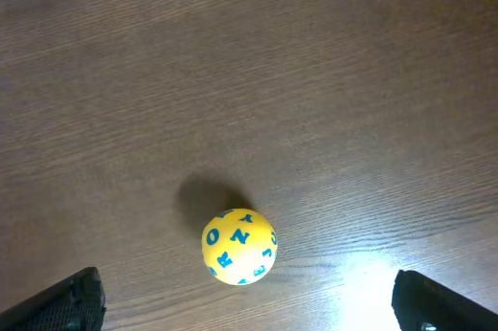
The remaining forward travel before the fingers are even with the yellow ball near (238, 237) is 0.131m.
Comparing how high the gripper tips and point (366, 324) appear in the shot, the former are higher.
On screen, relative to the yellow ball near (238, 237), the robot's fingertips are lower.
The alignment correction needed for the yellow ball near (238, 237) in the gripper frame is 0.011m to the left and 0.080m down.
